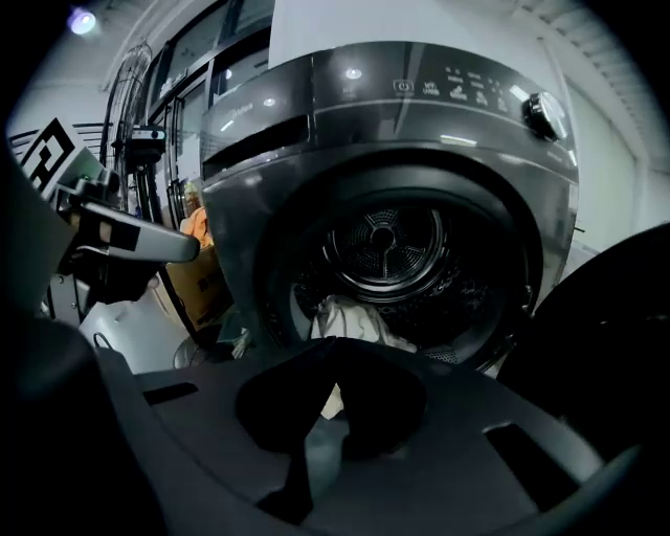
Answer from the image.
Camera distance of point (365, 186)? A rough figure will do. Write numbers in words.
Fourteen centimetres.

dist point (240, 265) to point (384, 140)? A rough figure will do. Write numbers in words.
Twenty-three centimetres.

Say how far point (269, 159) is from point (397, 175). A rough figure will do. Write numbers in words.
Thirteen centimetres.

What's the z-distance of point (397, 175) from the camera? A rough figure will do. Write numbers in words.
Thirteen centimetres.

